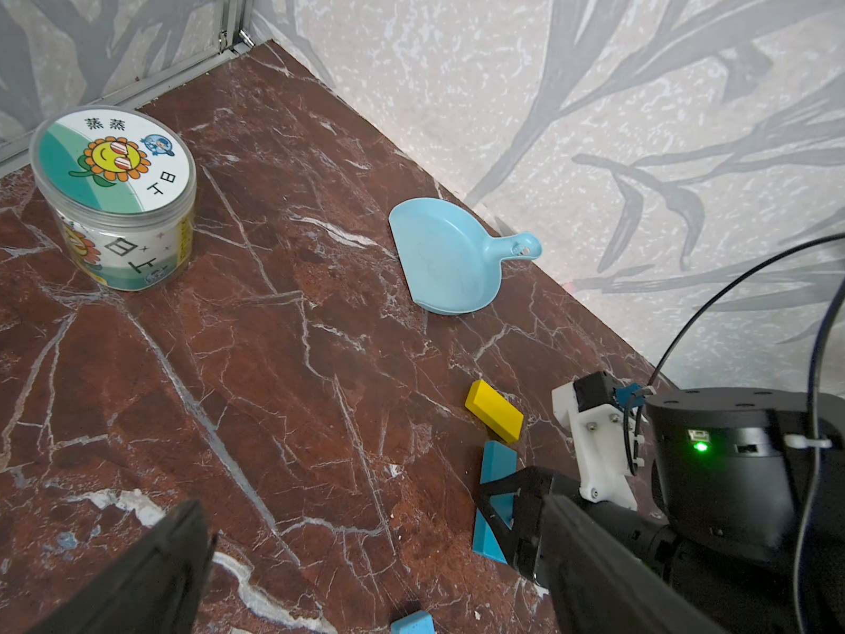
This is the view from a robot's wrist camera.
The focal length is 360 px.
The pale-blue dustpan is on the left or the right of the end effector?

In the photo, the pale-blue dustpan is found to the right of the gripper.

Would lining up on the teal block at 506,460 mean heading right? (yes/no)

yes

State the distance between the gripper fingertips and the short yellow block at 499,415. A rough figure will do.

Distance from the fingertips to the short yellow block at 499,415: 30 cm.

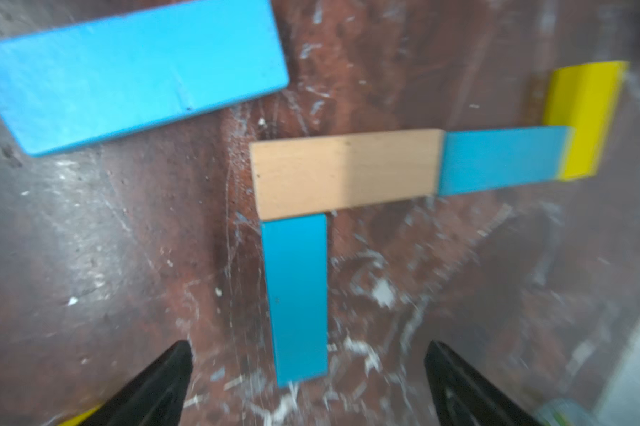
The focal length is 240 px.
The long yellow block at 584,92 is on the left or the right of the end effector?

In the photo, the long yellow block at 584,92 is found to the right of the gripper.

